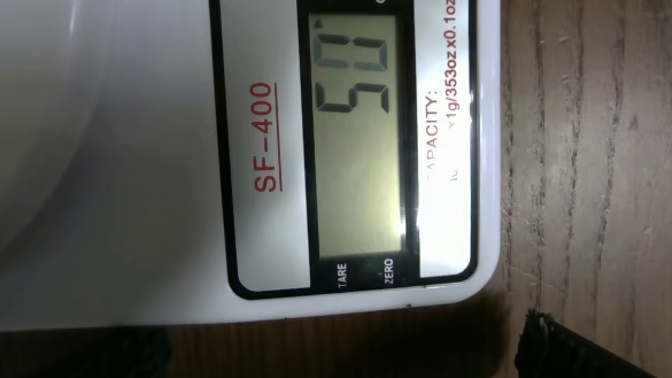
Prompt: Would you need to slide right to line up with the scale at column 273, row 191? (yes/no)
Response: no

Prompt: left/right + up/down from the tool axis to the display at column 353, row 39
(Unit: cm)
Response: 0.2 centimeters right, 6.9 centimeters up

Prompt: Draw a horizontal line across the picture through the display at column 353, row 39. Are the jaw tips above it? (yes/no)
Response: no

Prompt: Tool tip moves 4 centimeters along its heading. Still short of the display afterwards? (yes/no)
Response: no

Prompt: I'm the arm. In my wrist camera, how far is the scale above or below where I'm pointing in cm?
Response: 4.0 centimeters up

